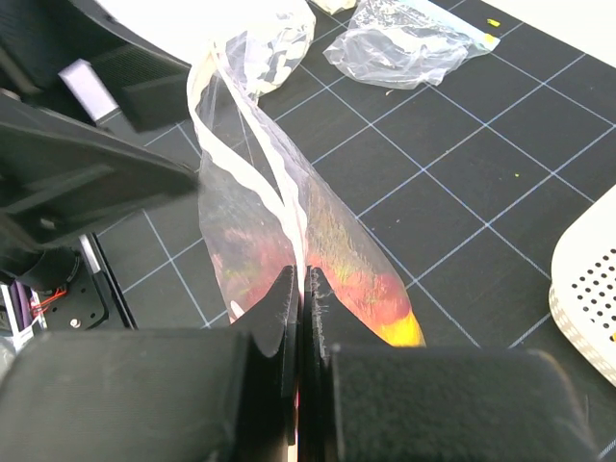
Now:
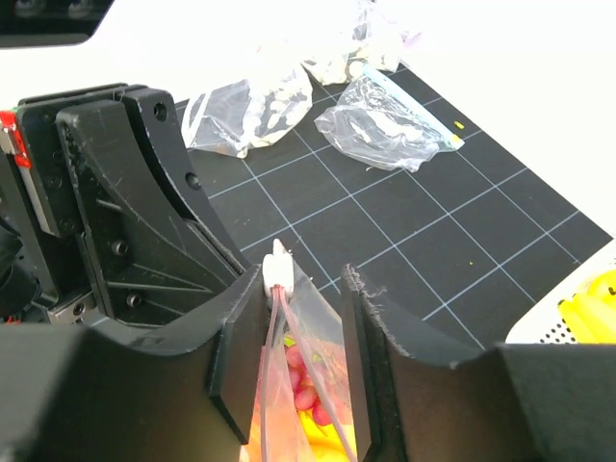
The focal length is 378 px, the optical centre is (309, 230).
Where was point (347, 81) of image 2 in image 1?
[357, 3]
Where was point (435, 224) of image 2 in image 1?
[470, 139]
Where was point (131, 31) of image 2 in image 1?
[125, 0]
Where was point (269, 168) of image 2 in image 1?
[282, 112]
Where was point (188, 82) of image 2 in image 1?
[195, 44]
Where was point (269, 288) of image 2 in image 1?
moved
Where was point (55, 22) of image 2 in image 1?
moved
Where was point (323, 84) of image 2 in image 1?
[332, 12]
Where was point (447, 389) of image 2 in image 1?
on the gripper
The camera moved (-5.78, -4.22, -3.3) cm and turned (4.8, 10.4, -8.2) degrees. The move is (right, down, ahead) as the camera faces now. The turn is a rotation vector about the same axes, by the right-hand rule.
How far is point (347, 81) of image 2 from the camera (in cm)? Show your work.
In image 1: (357, 3)
Lens distortion: small
With the camera's turn undone = (357, 3) rotated by (-4.8, -10.4, 8.2) degrees = (316, 50)
Parallax in x = 316 - 347 = -31 px
Pixels from centre = 316 - 309 = 7 px
Depth = (focal length · move right - pixels from centre · move ahead) / parallax = (378 · (-5.78) - 7 · (-3.3)) / (-31) = (-2184.84 - (-23.1)) / (-31) = -2161.74 / (-31) = 69.7 cm
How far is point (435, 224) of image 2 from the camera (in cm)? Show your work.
In image 1: (470, 139)
Lens distortion: small
With the camera's turn undone = (470, 139) rotated by (-4.8, -10.4, 8.2) degrees = (401, 194)
Parallax in x = 401 - 435 = -34 px
Pixels from centre = 401 - 309 = 92 px
Depth = (focal length · move right - pixels from centre · move ahead) / parallax = (378 · (-5.78) - 92 · (-3.3)) / (-34) = (-2184.84 - (-303.6)) / (-34) = -1881.24 / (-34) = 55.3 cm
